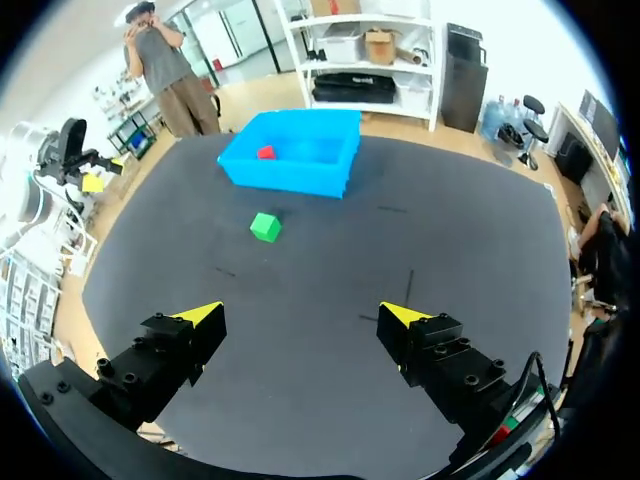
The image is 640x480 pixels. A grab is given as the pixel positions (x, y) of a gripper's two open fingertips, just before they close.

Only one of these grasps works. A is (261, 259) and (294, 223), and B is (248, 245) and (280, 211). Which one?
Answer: B

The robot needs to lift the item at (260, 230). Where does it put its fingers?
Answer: [[252, 249], [282, 211]]

